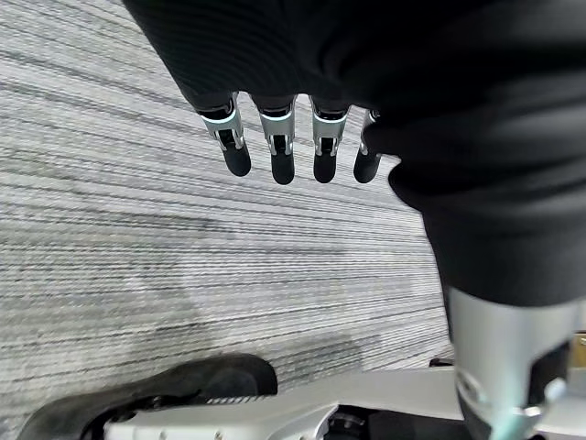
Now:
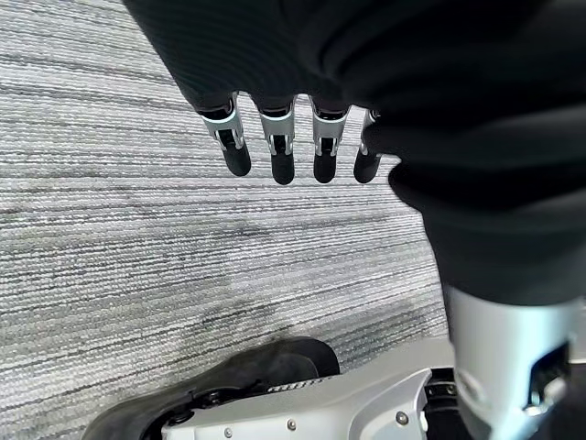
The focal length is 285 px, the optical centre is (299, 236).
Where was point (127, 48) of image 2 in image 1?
[126, 62]
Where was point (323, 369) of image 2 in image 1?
[262, 387]
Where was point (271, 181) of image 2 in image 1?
[243, 204]
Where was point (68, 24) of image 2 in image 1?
[72, 31]
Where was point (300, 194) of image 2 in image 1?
[269, 221]
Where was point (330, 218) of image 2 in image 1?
[294, 246]
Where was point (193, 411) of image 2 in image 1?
[135, 412]
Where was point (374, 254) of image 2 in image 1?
[328, 284]
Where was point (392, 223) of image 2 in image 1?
[349, 257]
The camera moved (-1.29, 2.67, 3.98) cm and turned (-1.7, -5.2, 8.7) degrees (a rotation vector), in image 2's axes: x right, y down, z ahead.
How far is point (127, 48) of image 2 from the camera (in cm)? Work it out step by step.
In image 1: (126, 62)
Lens distortion: small
With the camera's turn undone = (126, 62) rotated by (1.7, 5.2, -8.7) degrees = (134, 85)
Disparity in y = 85 − 48 = 37 px
Pixels from centre = 85 − 236 = -151 px
Depth = (focal length × move down − pixels from centre × move ahead) ÷ disparity = (285 × 2.67 − (-151) × 3.98) ÷ 37 = (760.95 − (-600.98)) ÷ 37 = 1361.93 ÷ 37 = 36.8 cm
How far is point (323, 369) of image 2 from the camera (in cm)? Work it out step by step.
In image 1: (262, 387)
Lens distortion: small
With the camera's turn undone = (262, 387) rotated by (1.7, 5.2, -8.7) degrees = (310, 378)
Disparity in x = 310 − 323 = -13 px
Pixels from centre = 310 − 299 = 11 px
Depth = (focal length × move right − pixels from centre × move ahead) ÷ disparity = (285 × (-1.29) − 11 × 3.98) ÷ (-13) = (-367.65 − 43.78) ÷ (-13) = -411.43 ÷ (-13) = 31.6 cm
